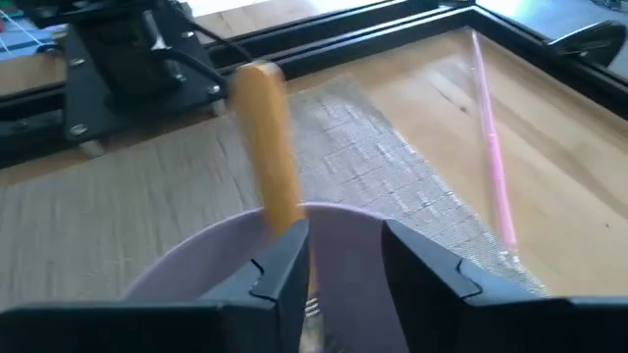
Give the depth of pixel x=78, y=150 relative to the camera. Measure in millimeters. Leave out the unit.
286

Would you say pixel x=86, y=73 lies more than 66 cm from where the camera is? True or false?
False

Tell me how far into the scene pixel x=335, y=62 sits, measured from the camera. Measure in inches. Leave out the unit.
14.0

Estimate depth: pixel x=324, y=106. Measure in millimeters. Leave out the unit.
309

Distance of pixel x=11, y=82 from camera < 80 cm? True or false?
True

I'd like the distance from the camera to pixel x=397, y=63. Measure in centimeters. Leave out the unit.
35.4

